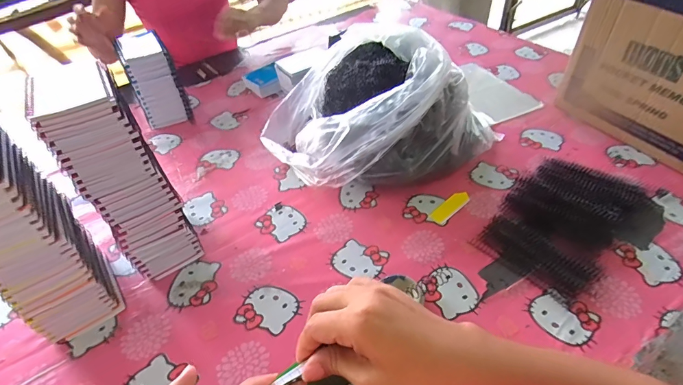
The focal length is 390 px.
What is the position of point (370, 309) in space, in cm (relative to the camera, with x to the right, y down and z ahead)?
(1.9, 7.5, 25.1)

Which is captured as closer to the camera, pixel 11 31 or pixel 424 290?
pixel 424 290

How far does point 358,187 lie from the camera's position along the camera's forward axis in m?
0.740

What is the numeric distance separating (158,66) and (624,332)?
96.1 cm

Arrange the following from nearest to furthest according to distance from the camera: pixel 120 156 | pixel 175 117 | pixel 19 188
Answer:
pixel 19 188 < pixel 120 156 < pixel 175 117

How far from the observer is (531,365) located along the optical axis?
10.48 inches

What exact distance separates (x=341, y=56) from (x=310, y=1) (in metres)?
1.433

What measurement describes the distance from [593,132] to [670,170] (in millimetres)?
157

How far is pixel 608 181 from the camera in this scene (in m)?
0.683

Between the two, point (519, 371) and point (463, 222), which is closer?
point (519, 371)

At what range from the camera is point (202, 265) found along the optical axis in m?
0.623

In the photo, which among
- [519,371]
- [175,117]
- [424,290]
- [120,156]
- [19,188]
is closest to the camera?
[519,371]

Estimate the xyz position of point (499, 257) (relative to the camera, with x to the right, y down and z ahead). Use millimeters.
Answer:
(243, 100, 599)

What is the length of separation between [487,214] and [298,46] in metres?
0.830

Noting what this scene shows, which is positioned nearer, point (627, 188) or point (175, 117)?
point (627, 188)

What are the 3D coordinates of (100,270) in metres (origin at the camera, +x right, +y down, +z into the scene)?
(-0.364, 0.117, 0.591)

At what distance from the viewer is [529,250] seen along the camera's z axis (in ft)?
1.920

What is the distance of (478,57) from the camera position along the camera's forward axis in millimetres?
1157

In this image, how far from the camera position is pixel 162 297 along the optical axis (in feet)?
1.936

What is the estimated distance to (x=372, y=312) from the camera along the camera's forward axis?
0.249 m

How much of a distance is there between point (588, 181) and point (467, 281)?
0.978ft

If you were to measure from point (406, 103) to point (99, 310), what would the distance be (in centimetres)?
54.2

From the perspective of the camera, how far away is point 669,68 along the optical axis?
681mm
